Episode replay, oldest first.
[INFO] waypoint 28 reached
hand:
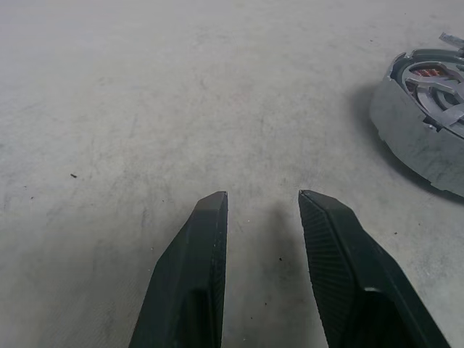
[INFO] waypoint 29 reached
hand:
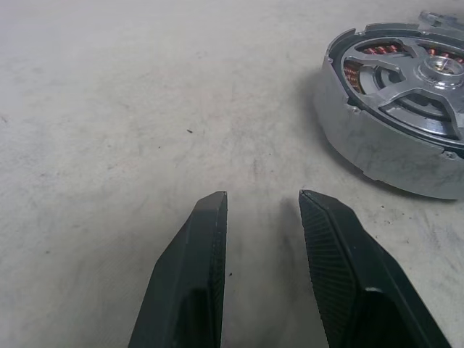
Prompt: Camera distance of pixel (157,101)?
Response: About 5.1 inches.

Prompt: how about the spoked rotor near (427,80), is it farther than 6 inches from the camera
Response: No.

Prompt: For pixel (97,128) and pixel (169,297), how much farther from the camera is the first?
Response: About 2.6 inches.

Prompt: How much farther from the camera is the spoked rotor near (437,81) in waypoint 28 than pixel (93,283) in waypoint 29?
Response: 1.7 inches.

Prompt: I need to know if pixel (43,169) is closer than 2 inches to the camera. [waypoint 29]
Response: No.

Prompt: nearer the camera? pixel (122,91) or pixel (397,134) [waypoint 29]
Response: Pixel (397,134).

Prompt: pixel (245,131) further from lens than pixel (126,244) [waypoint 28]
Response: Yes.

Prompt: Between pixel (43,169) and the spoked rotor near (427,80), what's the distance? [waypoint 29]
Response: About 5.6 inches.

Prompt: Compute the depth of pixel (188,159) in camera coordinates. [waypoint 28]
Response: About 4.4 inches.

